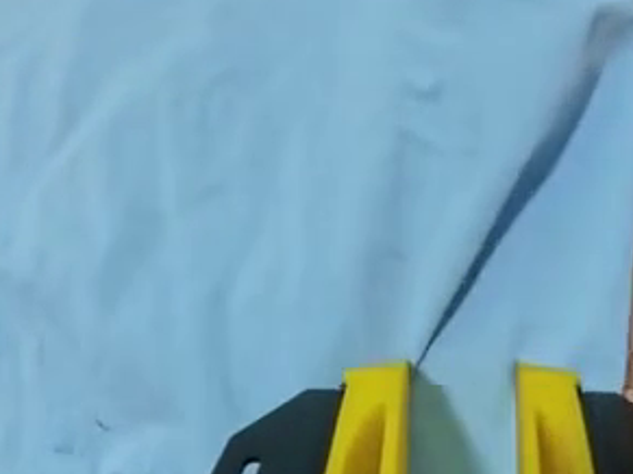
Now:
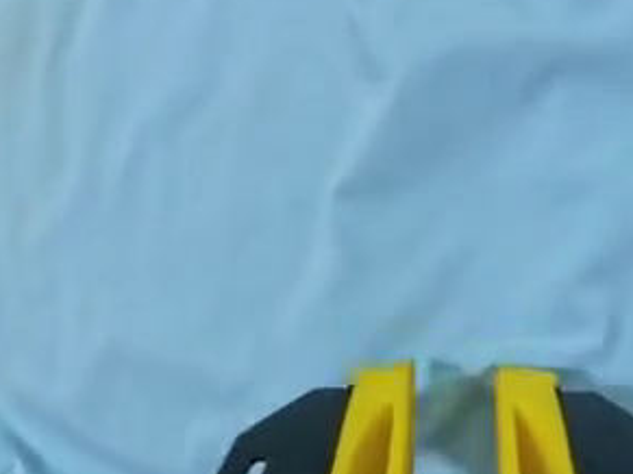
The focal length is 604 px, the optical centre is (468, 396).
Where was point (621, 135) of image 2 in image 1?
[407, 96]
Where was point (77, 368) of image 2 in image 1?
out of view
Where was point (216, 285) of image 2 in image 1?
[76, 308]
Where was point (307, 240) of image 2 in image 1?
[155, 244]
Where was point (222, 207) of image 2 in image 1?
[81, 239]
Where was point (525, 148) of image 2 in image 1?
[330, 125]
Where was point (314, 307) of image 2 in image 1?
[164, 300]
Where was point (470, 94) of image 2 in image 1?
[281, 98]
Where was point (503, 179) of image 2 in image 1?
[316, 151]
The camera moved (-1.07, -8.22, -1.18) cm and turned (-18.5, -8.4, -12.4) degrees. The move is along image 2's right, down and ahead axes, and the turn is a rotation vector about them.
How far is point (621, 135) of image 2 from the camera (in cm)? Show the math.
In image 1: (407, 96)
Lens distortion: too large to triangulate
Depth: about 15.9 cm
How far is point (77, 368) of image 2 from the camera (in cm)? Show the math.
In image 1: out of view, so can't triangulate
Depth: about 22.1 cm
